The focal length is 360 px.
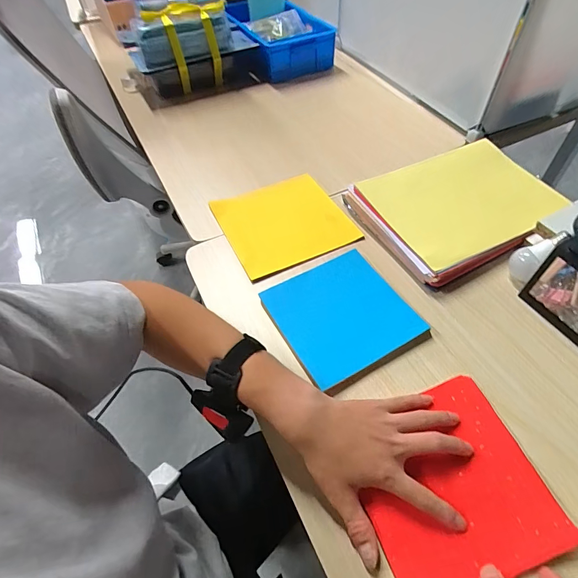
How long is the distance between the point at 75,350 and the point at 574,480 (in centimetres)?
49.7

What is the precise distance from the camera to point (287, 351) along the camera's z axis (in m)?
0.484

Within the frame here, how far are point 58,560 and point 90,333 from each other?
165 mm

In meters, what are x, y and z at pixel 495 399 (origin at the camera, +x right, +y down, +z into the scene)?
(0.247, 0.132, 0.410)

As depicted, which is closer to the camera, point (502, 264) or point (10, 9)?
point (502, 264)

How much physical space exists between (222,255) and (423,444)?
0.387 meters

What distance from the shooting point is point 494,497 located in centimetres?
34.1

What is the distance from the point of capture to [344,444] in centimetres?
33.1

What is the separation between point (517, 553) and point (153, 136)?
1.004 meters

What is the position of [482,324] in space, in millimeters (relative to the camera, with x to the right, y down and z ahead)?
(260, 48, 463)

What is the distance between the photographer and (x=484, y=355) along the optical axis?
439 millimetres

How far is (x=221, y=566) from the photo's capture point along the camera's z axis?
18.16 inches

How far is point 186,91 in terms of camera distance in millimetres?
948

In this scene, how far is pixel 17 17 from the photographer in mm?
873

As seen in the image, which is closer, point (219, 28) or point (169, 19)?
point (169, 19)

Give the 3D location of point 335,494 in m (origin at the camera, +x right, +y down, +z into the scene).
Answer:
(0.045, 0.195, 0.332)

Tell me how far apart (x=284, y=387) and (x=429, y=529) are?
194mm

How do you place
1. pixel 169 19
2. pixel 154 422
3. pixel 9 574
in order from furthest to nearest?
pixel 154 422 > pixel 169 19 > pixel 9 574

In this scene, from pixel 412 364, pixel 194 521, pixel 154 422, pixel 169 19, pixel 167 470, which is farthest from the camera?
pixel 154 422

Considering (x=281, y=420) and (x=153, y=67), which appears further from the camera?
(x=153, y=67)

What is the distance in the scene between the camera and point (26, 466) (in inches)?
10.73

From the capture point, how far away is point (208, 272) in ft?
1.832

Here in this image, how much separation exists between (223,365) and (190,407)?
35.26 inches
